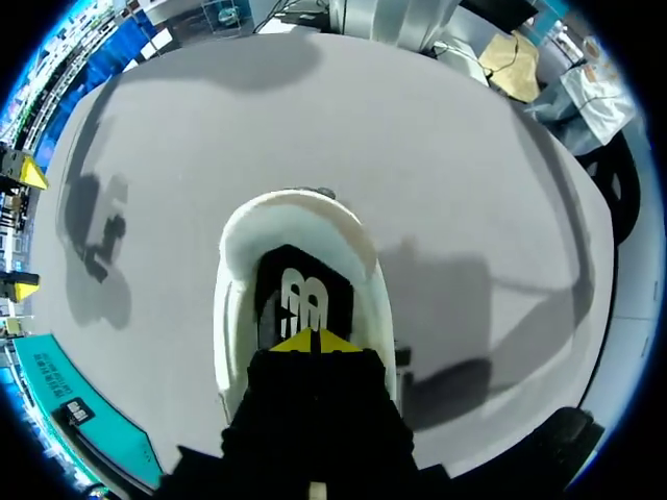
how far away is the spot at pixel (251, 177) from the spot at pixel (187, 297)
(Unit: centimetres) I'd say 12.0 cm.
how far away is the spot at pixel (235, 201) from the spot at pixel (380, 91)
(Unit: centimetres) I'd say 18.6 cm.
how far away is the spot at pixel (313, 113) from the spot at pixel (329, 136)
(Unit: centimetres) I'd say 3.3 cm.
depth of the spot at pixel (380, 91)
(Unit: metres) Looks like 0.185 m.
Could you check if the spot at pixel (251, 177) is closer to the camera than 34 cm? Yes.
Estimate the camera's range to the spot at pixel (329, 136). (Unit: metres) I'd say 0.178 m.
